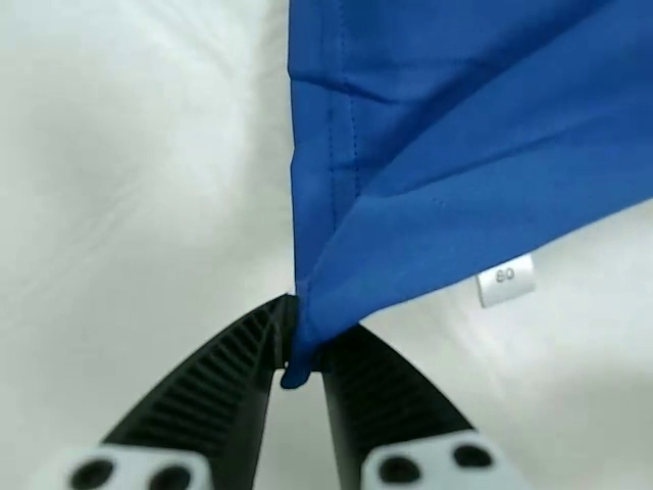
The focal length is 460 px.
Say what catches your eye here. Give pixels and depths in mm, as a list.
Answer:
- blue shirt (430,153): 153 mm
- small white tag (506,280): 173 mm

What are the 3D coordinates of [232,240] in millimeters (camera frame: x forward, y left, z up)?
(197, 40, 2)

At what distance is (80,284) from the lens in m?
0.225

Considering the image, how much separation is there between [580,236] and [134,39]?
0.181 metres

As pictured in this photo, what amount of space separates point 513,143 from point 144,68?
0.141 m

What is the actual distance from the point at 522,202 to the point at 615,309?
0.057 meters

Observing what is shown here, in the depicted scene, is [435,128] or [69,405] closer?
[435,128]

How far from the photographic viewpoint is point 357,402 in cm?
9.3

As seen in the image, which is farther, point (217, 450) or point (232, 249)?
point (232, 249)

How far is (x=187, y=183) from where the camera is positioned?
0.635 feet

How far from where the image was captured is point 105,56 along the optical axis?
18.4 cm

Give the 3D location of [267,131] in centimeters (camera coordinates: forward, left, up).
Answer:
(17.8, 2.3, 4.4)

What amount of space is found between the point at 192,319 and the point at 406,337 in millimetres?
99

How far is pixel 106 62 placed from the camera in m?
0.185

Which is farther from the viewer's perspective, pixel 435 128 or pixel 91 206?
pixel 91 206

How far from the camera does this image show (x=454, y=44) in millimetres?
150

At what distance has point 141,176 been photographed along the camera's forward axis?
0.649 feet

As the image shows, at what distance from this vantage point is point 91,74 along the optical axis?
0.188 meters
